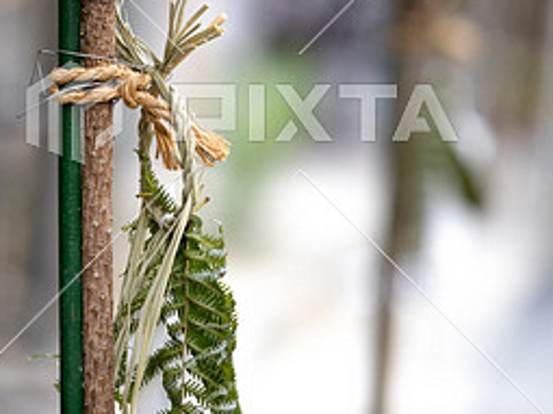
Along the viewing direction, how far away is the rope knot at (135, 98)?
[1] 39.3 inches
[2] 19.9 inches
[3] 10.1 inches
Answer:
1
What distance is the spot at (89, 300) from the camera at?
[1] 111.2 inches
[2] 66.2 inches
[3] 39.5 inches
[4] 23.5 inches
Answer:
3
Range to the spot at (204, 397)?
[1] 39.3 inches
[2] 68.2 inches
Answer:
1
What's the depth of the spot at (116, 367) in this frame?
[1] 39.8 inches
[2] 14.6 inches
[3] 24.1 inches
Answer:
1
